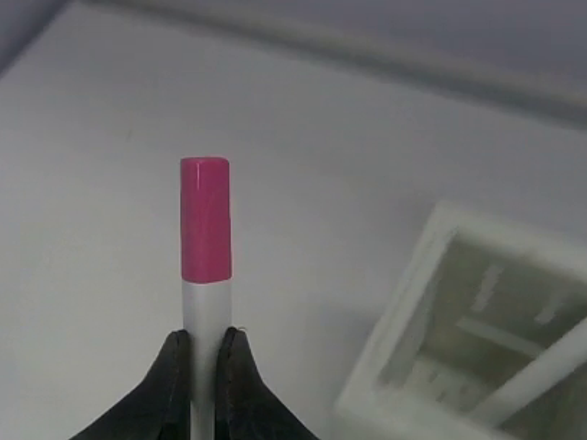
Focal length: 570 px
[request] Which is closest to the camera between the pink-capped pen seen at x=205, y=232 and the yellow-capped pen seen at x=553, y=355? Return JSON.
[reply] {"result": "pink-capped pen"}
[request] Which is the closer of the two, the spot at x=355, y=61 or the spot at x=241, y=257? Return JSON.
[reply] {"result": "spot at x=241, y=257"}
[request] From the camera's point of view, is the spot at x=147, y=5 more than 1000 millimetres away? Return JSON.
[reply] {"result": false}
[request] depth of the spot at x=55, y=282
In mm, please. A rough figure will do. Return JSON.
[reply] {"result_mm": 412}
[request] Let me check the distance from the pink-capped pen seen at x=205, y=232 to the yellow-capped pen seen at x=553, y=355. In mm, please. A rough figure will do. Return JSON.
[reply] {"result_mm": 181}
